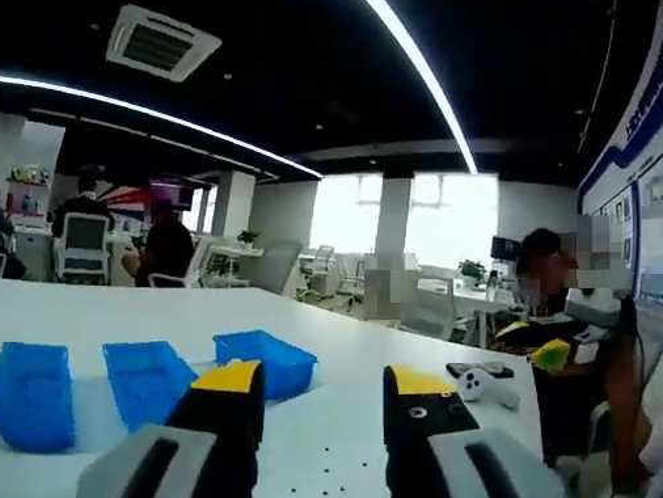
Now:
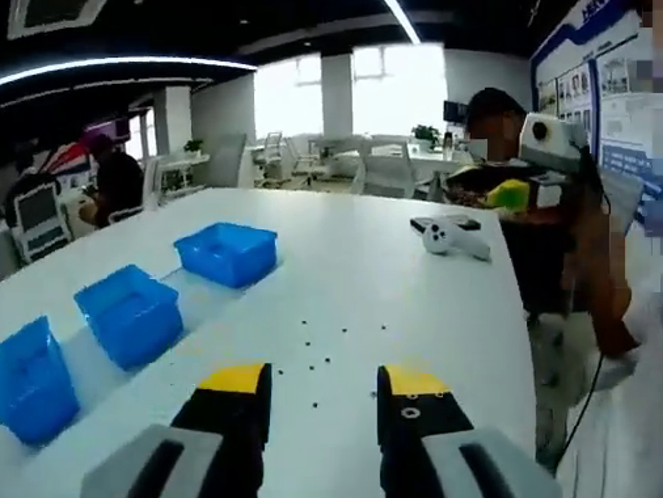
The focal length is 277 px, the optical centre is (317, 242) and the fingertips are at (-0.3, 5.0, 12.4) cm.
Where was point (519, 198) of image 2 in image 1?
[559, 358]
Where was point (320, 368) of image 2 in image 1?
[334, 495]
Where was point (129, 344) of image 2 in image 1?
[145, 416]
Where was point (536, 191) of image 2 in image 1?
[575, 350]
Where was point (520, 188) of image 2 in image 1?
[562, 347]
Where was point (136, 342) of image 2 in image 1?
[151, 415]
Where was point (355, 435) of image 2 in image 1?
out of view
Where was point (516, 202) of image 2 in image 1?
[556, 361]
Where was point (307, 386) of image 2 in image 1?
out of view
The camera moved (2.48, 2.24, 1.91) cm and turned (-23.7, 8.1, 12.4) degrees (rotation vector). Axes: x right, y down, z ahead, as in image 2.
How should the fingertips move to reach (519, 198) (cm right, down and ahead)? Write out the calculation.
In image 1: (559, 358)
Lens distortion: too large to triangulate
Depth ≈ 19.8 cm
Right of the camera ≈ 18.1 cm
Down from the camera ≈ -4.0 cm
From the fingertips = (right, down, depth) − fingertips = (18.1, -4.0, 19.8) − (-0.3, 5.0, 12.4) = (18.4, -9.0, 7.4) cm
Is that point where the fingertips would close? no
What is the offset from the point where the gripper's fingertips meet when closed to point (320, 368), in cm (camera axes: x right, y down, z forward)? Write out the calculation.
In image 1: (334, 495)
Lens distortion: too large to triangulate
Depth ≈ 26.3 cm
Right of the camera ≈ 0.3 cm
Down from the camera ≈ 12.9 cm
From the fingertips = (right, down, depth) − fingertips = (0.3, 12.9, 26.3) − (-0.3, 5.0, 12.4) = (0.6, 7.9, 13.9) cm
Is that point where the fingertips would close? no
